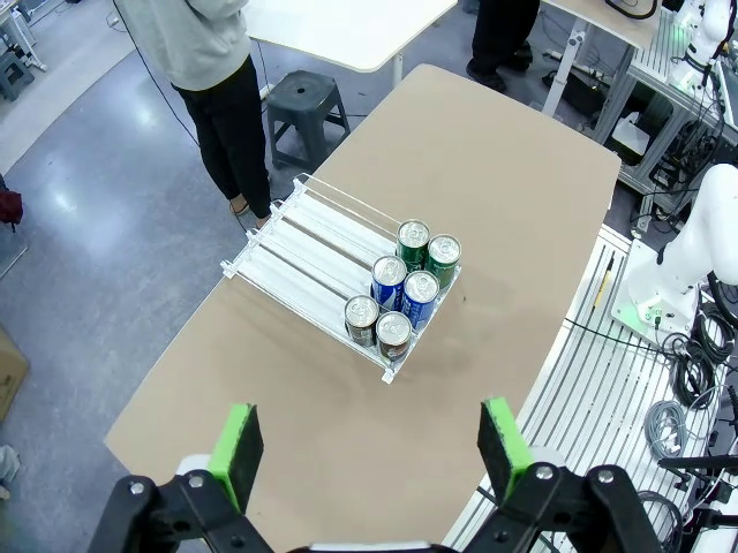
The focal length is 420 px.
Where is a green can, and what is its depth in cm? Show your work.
Pixel: (444, 248)
Edge pixels: (428, 256), (455, 265)
Size in pixels = √((455 - 428)² + (265 - 256)²) = 28 px
Real size ≈ 4.4 cm
Distance = focal length · real size / size in pixels = 420 · 4.4 / 28 = 66.0 cm
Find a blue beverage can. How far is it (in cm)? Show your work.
Pixel: (390, 271)
Edge pixels: (373, 283), (403, 283)
Size in pixels = 403 - 373 = 30 px
Real size ≈ 4.4 cm
Distance = focal length · real size / size in pixels = 420 · 4.4 / 30 = 61.6 cm
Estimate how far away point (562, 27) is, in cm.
264.2
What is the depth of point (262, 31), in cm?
113.3
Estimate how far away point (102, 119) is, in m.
2.287
